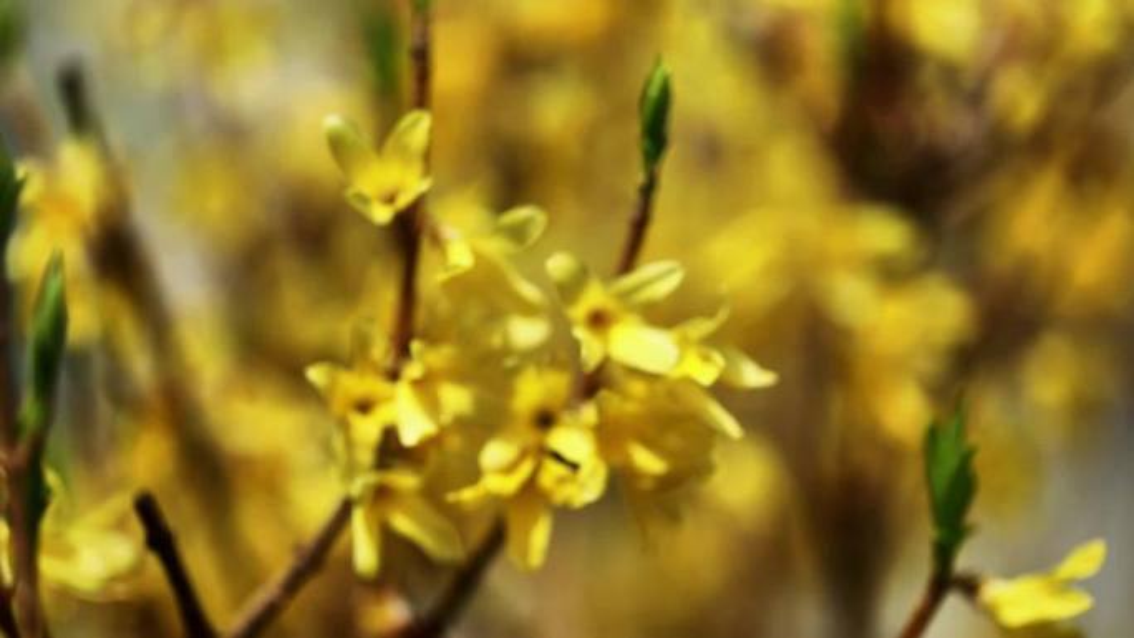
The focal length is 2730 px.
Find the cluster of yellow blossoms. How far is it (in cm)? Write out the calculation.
Location: (542, 386)
Endpoints: (347, 201), (708, 463)
Size in the image = √((708 - 347)² + (463 - 201)²) = 446 px
True size ≈ 6.4 cm
Depth = focal length · true size / size in the image = 2730 · 6.4 / 446 = 39.2 cm
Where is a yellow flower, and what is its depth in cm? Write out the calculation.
Location: (539, 461)
Endpoints: (518, 562), (559, 372)
Size in the image = √((559 - 518)² + (562 - 372)²) = 194 px
True size ≈ 2.8 cm
Depth = focal length · true size / size in the image = 2730 · 2.8 / 194 = 39.4 cm
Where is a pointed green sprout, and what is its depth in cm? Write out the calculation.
Location: (42, 381)
Endpoints: (32, 537), (55, 256)
Size in the image = √((55 - 32)² + (537 - 256)²) = 282 px
True size ≈ 3.8 cm
Depth = focal length · true size / size in the image = 2730 · 3.8 / 282 = 36.8 cm
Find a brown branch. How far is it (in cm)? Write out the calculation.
Location: (156, 319)
Endpoints: (62, 65), (236, 557)
Size in the image = √((236 - 62)² + (557 - 65)²) = 522 px
True size ≈ 10.0 cm
Depth = focal length · true size / size in the image = 2730 · 10.0 / 522 = 52.3 cm
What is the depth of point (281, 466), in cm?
56.7
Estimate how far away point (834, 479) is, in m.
0.606
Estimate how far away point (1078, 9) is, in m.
0.566
